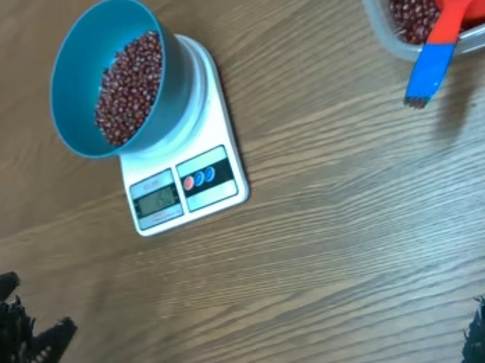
To be level with the white scale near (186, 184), the gripper must still advance 36.7 centimetres.
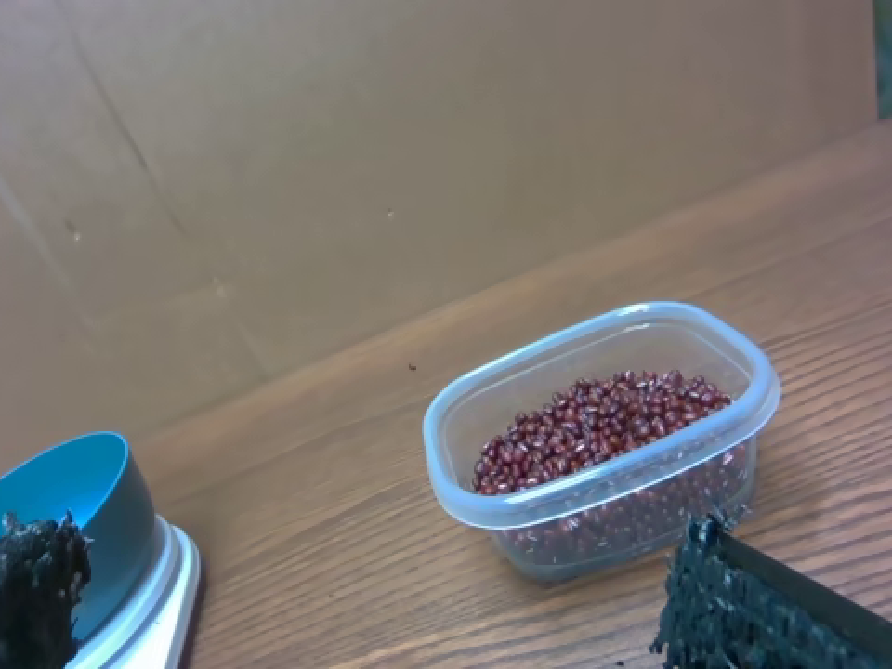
To be level with the white scale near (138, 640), the gripper must still advance 16.7 centimetres.
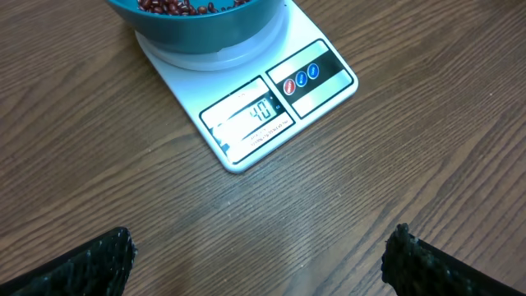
To be level with the white scale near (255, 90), the gripper must still advance 17.1 centimetres.
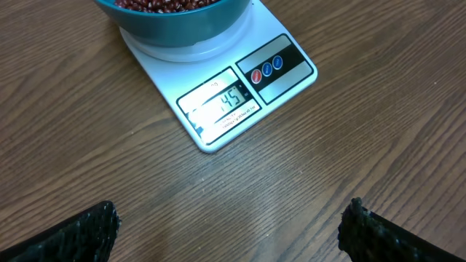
To be level with the white scale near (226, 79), the gripper must still advance 17.0 centimetres.
